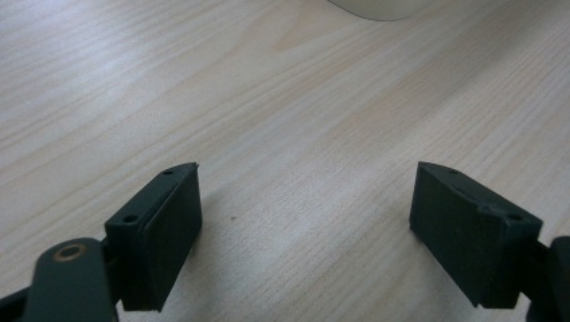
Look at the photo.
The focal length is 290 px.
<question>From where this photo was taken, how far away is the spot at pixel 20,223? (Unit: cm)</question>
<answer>10.2 cm</answer>
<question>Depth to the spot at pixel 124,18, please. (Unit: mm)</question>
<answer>159 mm</answer>
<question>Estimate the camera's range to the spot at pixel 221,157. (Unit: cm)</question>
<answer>11.7 cm</answer>
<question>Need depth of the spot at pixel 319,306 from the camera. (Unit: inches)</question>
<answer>3.6 in</answer>
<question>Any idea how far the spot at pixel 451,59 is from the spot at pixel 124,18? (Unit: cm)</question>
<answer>17.5 cm</answer>
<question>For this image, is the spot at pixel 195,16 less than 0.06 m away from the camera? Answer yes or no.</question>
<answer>no</answer>
